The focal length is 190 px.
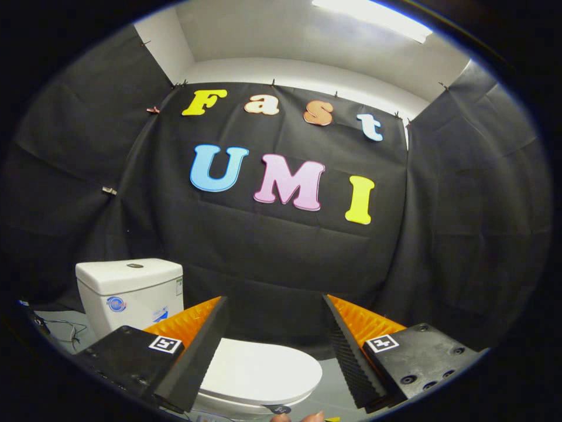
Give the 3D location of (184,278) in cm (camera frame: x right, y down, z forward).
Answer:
(-51.0, 40.3, 85.9)

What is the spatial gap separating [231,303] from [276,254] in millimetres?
382

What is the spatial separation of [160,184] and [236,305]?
863 millimetres

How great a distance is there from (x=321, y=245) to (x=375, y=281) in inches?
16.79

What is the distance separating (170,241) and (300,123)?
1099 mm

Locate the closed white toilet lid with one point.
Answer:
(261, 372)

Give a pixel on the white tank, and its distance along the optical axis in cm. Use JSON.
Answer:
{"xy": [132, 290], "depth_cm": 28.7}

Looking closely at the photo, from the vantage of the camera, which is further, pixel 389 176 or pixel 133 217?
pixel 389 176

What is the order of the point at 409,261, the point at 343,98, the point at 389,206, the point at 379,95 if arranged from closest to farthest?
the point at 409,261, the point at 389,206, the point at 343,98, the point at 379,95

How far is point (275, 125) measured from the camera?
1.07 m

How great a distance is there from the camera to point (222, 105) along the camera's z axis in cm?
107.7

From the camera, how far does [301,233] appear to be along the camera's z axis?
94.6 cm

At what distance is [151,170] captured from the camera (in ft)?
3.11

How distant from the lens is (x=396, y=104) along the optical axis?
133.8 cm

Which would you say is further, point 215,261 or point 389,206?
point 389,206

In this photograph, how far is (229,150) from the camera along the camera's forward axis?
100.8 centimetres

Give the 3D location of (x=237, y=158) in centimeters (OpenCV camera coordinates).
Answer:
(-23.8, -33.3, 100.4)

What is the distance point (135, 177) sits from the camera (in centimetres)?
93.8

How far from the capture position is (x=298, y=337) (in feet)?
2.77
